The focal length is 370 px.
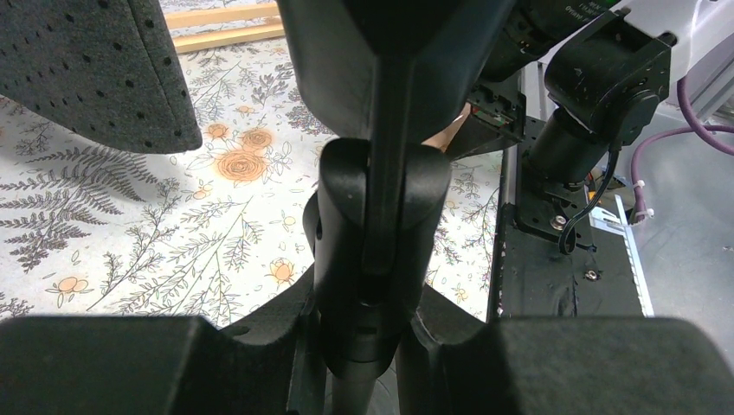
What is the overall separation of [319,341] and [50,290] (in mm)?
230

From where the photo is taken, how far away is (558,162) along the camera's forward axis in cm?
36.3

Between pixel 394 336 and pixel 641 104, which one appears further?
pixel 641 104

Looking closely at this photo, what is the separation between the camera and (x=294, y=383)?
66 mm

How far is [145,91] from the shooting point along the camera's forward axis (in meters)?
0.221

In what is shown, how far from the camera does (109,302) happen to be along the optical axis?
23.1 cm

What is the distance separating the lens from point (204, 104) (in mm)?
384

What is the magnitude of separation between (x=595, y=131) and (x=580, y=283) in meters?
0.128

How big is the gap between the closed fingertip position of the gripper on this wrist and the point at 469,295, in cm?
16.3

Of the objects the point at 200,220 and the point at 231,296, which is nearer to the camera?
the point at 231,296

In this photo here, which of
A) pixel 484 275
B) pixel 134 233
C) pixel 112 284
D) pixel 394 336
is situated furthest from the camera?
pixel 484 275

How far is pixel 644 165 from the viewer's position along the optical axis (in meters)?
0.453

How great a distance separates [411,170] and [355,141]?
1.1cm

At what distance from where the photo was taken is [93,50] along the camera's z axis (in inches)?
8.01

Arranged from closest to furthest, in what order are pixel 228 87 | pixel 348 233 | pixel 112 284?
1. pixel 348 233
2. pixel 112 284
3. pixel 228 87

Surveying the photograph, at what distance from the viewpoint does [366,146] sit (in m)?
0.063

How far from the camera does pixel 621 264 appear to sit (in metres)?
0.330

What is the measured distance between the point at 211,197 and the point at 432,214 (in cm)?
27.9

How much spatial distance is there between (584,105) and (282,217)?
0.863 ft

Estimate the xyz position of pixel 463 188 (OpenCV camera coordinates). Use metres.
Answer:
(0.093, -0.022, 0.367)

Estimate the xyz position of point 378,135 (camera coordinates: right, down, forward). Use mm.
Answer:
(2, -12, 59)

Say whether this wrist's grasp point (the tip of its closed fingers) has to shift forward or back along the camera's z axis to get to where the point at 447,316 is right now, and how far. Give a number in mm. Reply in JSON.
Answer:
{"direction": "back", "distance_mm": 66}

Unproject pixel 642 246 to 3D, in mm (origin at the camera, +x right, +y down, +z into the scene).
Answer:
(263, 34, 354)

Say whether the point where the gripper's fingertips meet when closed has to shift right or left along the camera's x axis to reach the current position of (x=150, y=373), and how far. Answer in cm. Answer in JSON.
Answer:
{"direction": "left", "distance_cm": 1.6}

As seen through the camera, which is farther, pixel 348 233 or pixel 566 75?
pixel 566 75

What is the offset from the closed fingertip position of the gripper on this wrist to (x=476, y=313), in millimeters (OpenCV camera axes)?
(82, 57, 127)

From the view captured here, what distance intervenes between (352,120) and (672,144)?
609 millimetres
